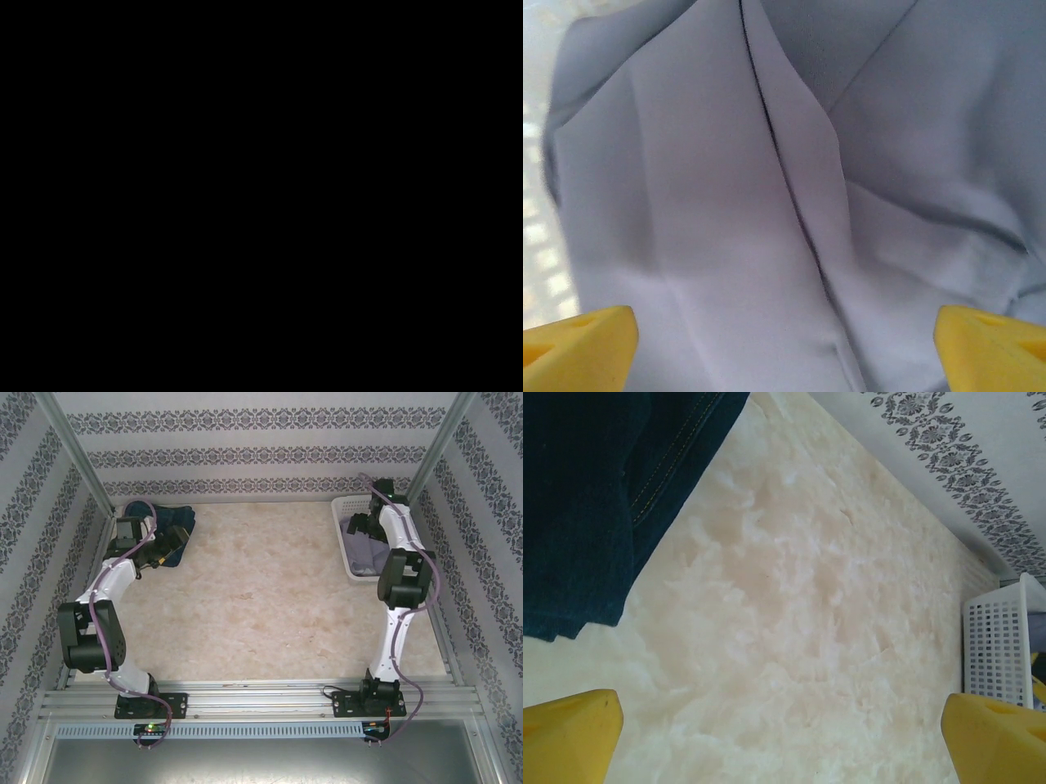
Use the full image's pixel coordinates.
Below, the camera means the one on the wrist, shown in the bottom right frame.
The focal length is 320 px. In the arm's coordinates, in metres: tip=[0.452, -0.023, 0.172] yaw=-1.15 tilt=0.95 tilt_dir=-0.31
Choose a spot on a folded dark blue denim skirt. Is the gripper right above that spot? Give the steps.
Folded dark blue denim skirt: at (580, 515)
Going straight down, the gripper lands at: (617, 678)
Offset right in the image ≈ -0.045 m
Offset up in the image ≈ 0.071 m
Image right, in the arm's axes = (cos(yaw), sin(yaw)) = (cos(-1.15), sin(-1.15)) = (0.408, -0.913)
Image up, in the arm's axes = (-sin(yaw), cos(yaw)) = (0.913, 0.408)
Move = offset right · image right + offset up · image up = -0.045 · (0.408, -0.913) + 0.071 · (0.913, 0.408) = (0.046, 0.070) m
Target = tip + move = (0.452, -0.023) + (0.046, 0.070) = (0.498, 0.047) m
Distance to move = √(0.046² + 0.070²) = 0.084 m
Lined up (within 0.02 m)? 0.084 ≥ 0.02, so no
